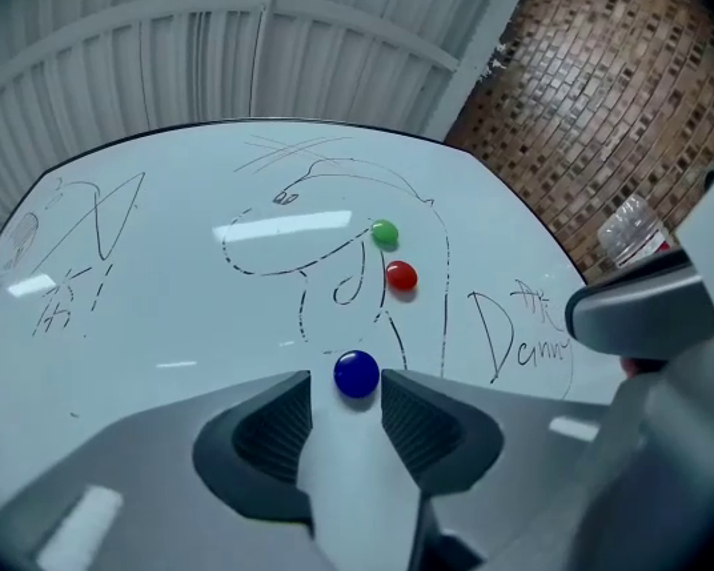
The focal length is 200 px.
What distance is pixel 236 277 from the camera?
13.7 cm

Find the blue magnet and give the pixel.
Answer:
(356, 374)

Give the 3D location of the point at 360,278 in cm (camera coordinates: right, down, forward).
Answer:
(0.3, -0.6, 16.7)

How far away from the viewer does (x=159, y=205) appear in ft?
0.481

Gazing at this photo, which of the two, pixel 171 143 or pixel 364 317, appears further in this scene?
pixel 171 143

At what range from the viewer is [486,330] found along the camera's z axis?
0.176m

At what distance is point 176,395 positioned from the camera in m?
0.087

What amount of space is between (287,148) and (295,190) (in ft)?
0.389

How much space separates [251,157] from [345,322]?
0.256m

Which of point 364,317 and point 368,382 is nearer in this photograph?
point 368,382

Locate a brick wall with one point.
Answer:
(606, 108)

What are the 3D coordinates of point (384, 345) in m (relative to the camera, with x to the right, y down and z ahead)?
(0.020, 0.043, 0.143)

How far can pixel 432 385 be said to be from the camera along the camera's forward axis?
0.252 ft

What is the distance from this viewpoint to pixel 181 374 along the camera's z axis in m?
0.094

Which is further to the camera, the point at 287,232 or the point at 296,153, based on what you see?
the point at 296,153

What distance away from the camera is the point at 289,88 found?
3.111ft

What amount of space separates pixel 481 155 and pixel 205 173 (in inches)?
57.64

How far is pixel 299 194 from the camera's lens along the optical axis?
204 mm

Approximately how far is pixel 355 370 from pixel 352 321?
0.036 meters
